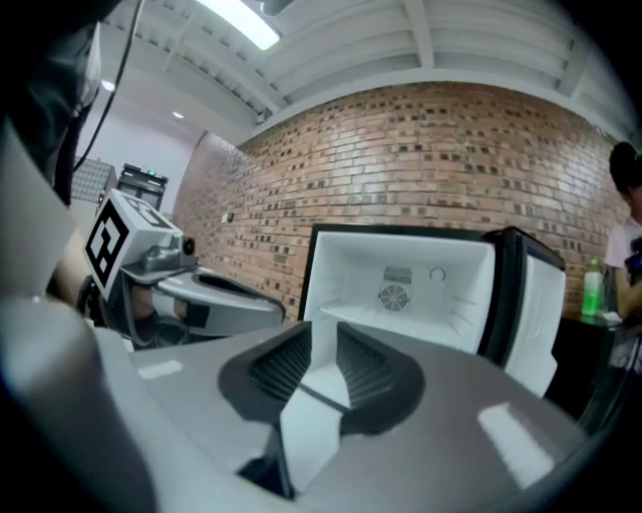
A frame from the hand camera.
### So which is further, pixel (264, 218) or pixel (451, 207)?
Of pixel (264, 218) and pixel (451, 207), the one sitting further away is pixel (264, 218).

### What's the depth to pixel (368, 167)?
The image puts pixel (368, 167) at a depth of 0.744 meters.

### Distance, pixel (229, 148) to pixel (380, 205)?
Between pixel (229, 148) and pixel (380, 205), the distance is 2.610 meters.

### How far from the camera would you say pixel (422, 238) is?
Pixel (422, 238) is at a depth of 0.259 meters.

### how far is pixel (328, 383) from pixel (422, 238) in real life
Measured in 3D, the distance from pixel (422, 238) to pixel (328, 383) is 0.436 meters.

